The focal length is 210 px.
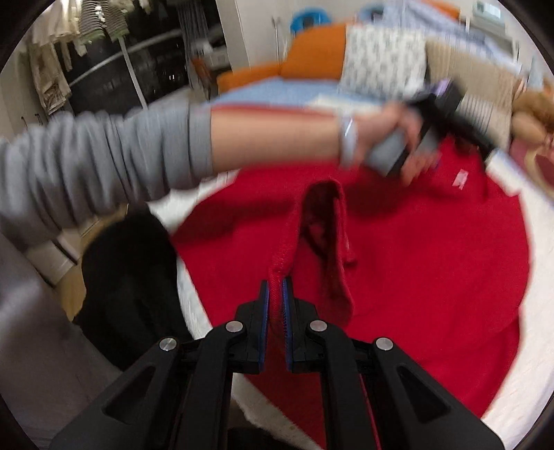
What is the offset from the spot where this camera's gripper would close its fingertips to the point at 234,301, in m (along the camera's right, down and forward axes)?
(-0.046, 0.041, 0.089)

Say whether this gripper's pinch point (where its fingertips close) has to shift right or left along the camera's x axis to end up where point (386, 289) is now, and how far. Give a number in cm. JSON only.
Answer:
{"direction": "right", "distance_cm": 11.4}

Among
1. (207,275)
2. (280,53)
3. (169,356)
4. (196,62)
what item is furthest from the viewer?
(196,62)

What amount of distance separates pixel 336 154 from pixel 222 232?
18.3 centimetres

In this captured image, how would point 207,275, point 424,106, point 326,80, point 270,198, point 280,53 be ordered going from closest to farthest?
point 424,106 → point 207,275 → point 270,198 → point 326,80 → point 280,53

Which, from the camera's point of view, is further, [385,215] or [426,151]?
[385,215]

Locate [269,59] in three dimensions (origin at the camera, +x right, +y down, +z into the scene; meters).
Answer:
(-0.056, -1.311, 1.251)

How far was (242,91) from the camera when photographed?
1.001 meters

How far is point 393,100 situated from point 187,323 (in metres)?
0.947

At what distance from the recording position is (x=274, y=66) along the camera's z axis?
3.545ft

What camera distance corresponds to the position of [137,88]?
1802mm

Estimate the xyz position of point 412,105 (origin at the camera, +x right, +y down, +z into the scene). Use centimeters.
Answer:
(15.0, -13.7, 17.0)

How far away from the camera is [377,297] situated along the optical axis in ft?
0.637

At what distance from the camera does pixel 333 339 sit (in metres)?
0.067

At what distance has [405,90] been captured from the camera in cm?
56.2

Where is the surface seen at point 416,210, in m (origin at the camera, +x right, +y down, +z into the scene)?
(0.201, -0.027, 0.259)

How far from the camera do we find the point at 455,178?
30.2 cm

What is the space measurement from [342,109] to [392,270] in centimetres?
66.7

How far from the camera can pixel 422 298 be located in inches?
7.00

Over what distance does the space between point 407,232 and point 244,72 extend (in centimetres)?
127.0

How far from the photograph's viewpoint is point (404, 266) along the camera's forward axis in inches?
8.22

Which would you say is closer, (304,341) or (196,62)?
(304,341)

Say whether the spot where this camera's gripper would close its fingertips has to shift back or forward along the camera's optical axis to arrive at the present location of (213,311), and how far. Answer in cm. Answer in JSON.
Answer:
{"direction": "forward", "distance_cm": 8.7}

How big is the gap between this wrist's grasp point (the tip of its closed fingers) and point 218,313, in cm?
11.9

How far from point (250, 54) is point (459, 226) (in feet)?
5.401

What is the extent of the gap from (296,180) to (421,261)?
22.9 cm

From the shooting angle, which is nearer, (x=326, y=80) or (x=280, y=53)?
(x=326, y=80)
